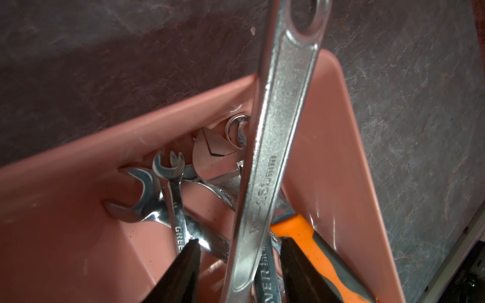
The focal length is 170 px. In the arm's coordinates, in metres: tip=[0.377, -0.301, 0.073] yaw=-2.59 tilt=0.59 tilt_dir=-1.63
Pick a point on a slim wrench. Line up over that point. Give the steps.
Slim wrench: pixel (290, 49)
Where the gripper would land: (237, 241)
Gap right in the image ≈ 0.007 m
Gap up in the image ≈ 0.086 m
Image right, in the arm's axes = (cos(yaw), sin(yaw)) = (cos(-2.59), sin(-2.59)) = (-0.852, -0.524)
Image up, in the arm's axes = (-sin(yaw), cos(yaw)) = (0.524, -0.852)
Move = gap right × image right + gap up × image up = 0.007 × (-0.852, -0.524) + 0.086 × (0.524, -0.852) = (0.039, -0.077) m
New position = tip + move = (0.377, -0.301) + (0.039, -0.077) = (0.416, -0.378) m
Distance to move = √(0.039² + (-0.077)²) = 0.086 m
Already lined up (within 0.02 m)? 0.086 ≥ 0.02, so no
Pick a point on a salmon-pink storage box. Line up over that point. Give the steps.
Salmon-pink storage box: pixel (117, 258)
Where the gripper would land: (237, 241)
Gap right in the image ≈ -0.071 m
Gap up in the image ≈ -0.016 m
Image right, in the arm's axes = (cos(yaw), sin(yaw)) = (cos(-2.59), sin(-2.59)) = (-0.852, -0.524)
Image up, in the arm's axes = (-sin(yaw), cos(yaw)) = (0.524, -0.852)
Move = gap right × image right + gap up × image up = -0.071 × (-0.852, -0.524) + (-0.016) × (0.524, -0.852) = (0.052, 0.051) m
New position = tip + move = (0.377, -0.301) + (0.052, 0.051) = (0.429, -0.250) m
Distance to move = √(0.052² + 0.051²) = 0.073 m
Already lined up (within 0.02 m)? 0.073 ≥ 0.02, so no
